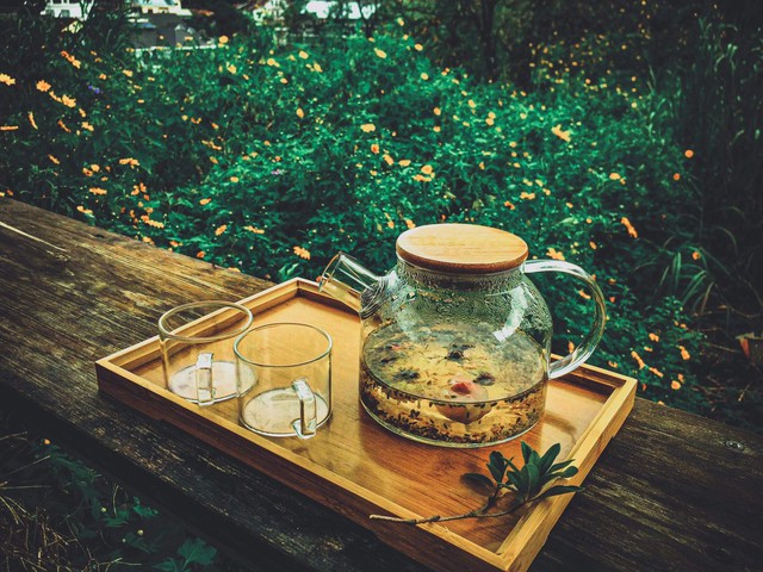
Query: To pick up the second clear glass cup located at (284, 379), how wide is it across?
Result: 2.6 inches
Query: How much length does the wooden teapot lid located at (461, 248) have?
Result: 3.6 inches
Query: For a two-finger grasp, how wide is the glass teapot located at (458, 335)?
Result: 7.5 inches
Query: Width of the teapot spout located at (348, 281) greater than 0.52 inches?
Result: Yes
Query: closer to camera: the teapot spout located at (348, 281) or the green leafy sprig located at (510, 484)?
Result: The green leafy sprig
